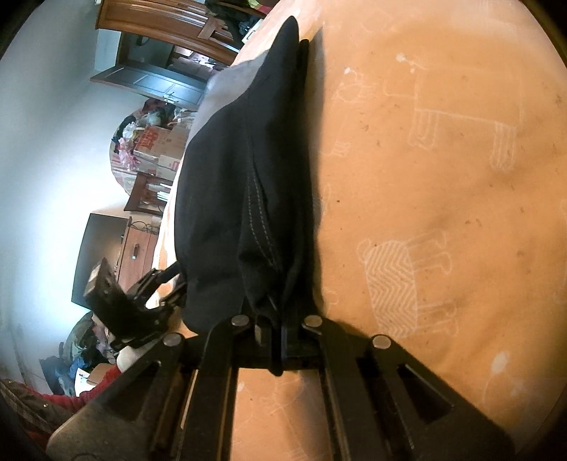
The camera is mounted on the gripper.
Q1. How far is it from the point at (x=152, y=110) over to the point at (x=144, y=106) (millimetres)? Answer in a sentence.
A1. Measured point to point, the point at (x=152, y=110) and the point at (x=144, y=106) are 150 millimetres apart.

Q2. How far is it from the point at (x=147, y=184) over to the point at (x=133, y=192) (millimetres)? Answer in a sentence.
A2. Measured point to point, the point at (x=147, y=184) and the point at (x=133, y=192) are 171 millimetres apart.

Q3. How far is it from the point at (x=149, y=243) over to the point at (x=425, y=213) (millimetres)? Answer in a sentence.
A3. Measured point to point, the point at (x=149, y=243) and the point at (x=425, y=213) are 1751 millimetres apart.

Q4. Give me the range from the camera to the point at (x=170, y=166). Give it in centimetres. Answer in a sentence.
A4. The range from the camera to the point at (x=170, y=166) is 179.2 centimetres.

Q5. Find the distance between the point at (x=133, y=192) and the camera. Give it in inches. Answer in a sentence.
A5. In this image, the depth of the point at (x=133, y=192) is roughly 69.5 inches.

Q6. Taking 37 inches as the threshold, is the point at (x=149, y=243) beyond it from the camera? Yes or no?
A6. yes

